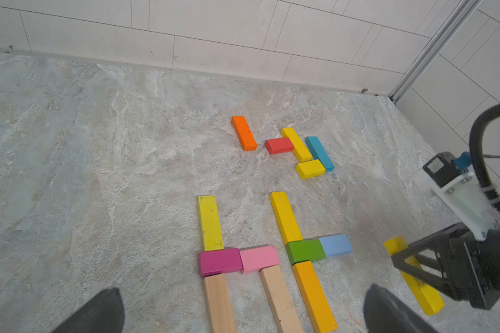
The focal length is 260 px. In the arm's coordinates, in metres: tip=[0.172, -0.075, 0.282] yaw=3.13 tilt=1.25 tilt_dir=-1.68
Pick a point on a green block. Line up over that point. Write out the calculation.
Green block: at (305, 250)
Spot straight below the gripper: below the picture
Gap right in the picture ≈ 0.178 m
Gap up in the picture ≈ 0.151 m
Picture right, in the arm's axes = (cos(yaw), sin(yaw)) = (cos(3.13), sin(3.13)) = (-1.000, 0.012)
Picture up, in the arm's axes = (-sin(yaw), cos(yaw)) = (-0.012, -1.000)
Move = gap right × picture right + gap up × picture up = 0.178 × (-1.000, 0.012) + 0.151 × (-0.012, -1.000) = (-0.180, -0.149) m
New position = tip + move = (0.172, -0.075) + (-0.180, -0.149) = (-0.008, -0.224) m
Length of the move = √((-0.180)² + (-0.149)²) = 0.234 m
Lined up before moving (within 0.02 m)? 0.234 ≥ 0.02, so no
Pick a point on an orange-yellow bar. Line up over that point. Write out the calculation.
Orange-yellow bar: at (314, 298)
Spot straight below the gripper: below the picture
Gap right in the picture ≈ 0.182 m
Gap up in the picture ≈ 0.086 m
Picture right, in the arm's axes = (cos(yaw), sin(yaw)) = (cos(3.13), sin(3.13)) = (-1.000, 0.012)
Picture up, in the arm's axes = (-sin(yaw), cos(yaw)) = (-0.012, -1.000)
Move = gap right × picture right + gap up × picture up = 0.182 × (-1.000, 0.012) + 0.086 × (-0.012, -1.000) = (-0.183, -0.084) m
New position = tip + move = (0.172, -0.075) + (-0.183, -0.084) = (-0.011, -0.159) m
Length of the move = √((-0.183)² + (-0.084)²) = 0.201 m
Lined up before moving (within 0.02 m)? 0.201 ≥ 0.02, so no
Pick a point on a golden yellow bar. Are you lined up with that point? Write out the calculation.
Golden yellow bar: at (284, 218)
Spot straight below the gripper: below the picture
Gap right in the picture ≈ 0.148 m
Gap up in the picture ≈ 0.201 m
Picture right, in the arm's axes = (cos(yaw), sin(yaw)) = (cos(3.13), sin(3.13)) = (-1.000, 0.012)
Picture up, in the arm's axes = (-sin(yaw), cos(yaw)) = (-0.012, -1.000)
Move = gap right × picture right + gap up × picture up = 0.148 × (-1.000, 0.012) + 0.201 × (-0.012, -1.000) = (-0.150, -0.199) m
New position = tip + move = (0.172, -0.075) + (-0.150, -0.199) = (0.022, -0.274) m
Length of the move = √((-0.150)² + (-0.199)²) = 0.249 m
Lined up (within 0.02 m)? 0.249 ≥ 0.02, so no
